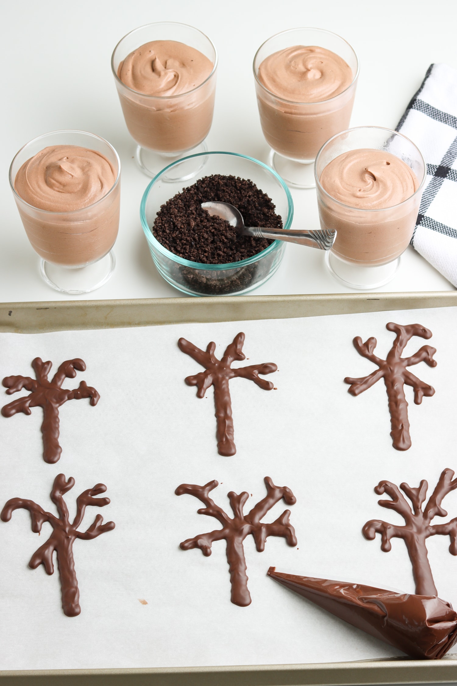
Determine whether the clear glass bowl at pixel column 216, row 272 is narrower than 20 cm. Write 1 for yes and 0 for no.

1

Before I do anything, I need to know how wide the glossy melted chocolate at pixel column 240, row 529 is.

about 8.7 cm

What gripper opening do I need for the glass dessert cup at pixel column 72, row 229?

about 6.8 cm

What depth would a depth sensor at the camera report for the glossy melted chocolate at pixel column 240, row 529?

about 64.5 cm

